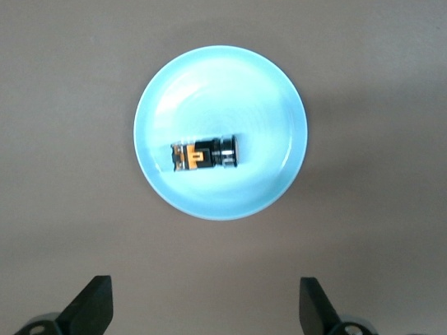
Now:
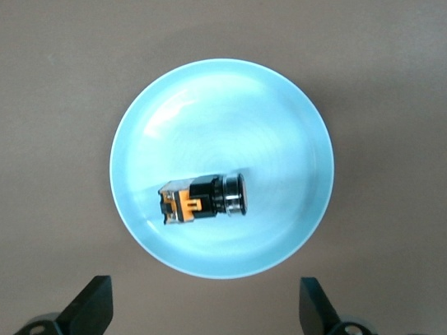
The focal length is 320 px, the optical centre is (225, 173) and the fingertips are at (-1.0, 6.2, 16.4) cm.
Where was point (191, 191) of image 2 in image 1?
[196, 146]
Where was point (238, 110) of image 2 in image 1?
[236, 87]
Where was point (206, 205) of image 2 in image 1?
[207, 157]
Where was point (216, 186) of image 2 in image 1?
[215, 143]
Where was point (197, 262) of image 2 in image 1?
[197, 205]
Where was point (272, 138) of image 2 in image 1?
[261, 112]
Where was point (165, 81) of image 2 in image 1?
[180, 61]
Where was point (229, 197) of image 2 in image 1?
[224, 152]
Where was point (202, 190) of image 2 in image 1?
[204, 145]
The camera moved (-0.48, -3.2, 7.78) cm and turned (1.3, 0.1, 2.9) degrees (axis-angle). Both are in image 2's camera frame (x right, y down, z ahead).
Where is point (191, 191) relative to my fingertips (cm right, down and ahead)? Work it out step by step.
Match in image 1: (196, 146)
Lens distortion: small
Without the rotation = (196, 146) rotated by (-1.3, -0.1, -2.9) degrees = (194, 155)
Parallax in y = 155 - 191 = -36 px
Pixels from centre = 155 - 173 = -18 px
Depth = (focal length * move down - pixels from centre * move ahead) / parallax = (320 * (-3.2) - (-18) * 7.78) / (-36) = (-1024 - (-140.04)) / (-36) = -883.96 / (-36) = 24.6 cm
Right of the camera = (x - centre x) * depth / focal length = (191 - 225) * 24.6 / 320 = -2.6 cm
Down from the camera = (y - centre y) * depth / focal length = (191 - 173) * 24.6 / 320 = 1.4 cm
Offset = (right, down, depth) - fingertips = (-2.6, 1.4, 24.6) - (-1.0, 6.2, 16.4) = (-1.6, -4.8, 8.2) cm
If I closed now, would that point be between the fingertips? no
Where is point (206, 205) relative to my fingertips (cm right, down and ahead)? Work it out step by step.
Match in image 1: (207, 157)
Lens distortion: small
Without the rotation = (207, 157) rotated by (-1.3, -0.1, -2.9) degrees = (206, 165)
Parallax in y = 165 - 205 = -40 px
Pixels from centre = 165 - 173 = -8 px
Depth = (focal length * move down - pixels from centre * move ahead) / parallax = (320 * (-3.2) - (-8) * 7.78) / (-40) = (-1024 - (-62.24)) / (-40) = -961.76 / (-40) = 24.0 cm
Right of the camera = (x - centre x) * depth / focal length = (206 - 225) * 24.0 / 320 = -1.4 cm
Down from the camera = (y - centre y) * depth / focal length = (205 - 173) * 24.0 / 320 = 2.4 cm
Offset = (right, down, depth) - fingertips = (-1.4, 2.4, 24.0) - (-1.0, 6.2, 16.4) = (-0.4, -3.8, 7.6) cm
If I closed now, would that point be between the fingertips? no
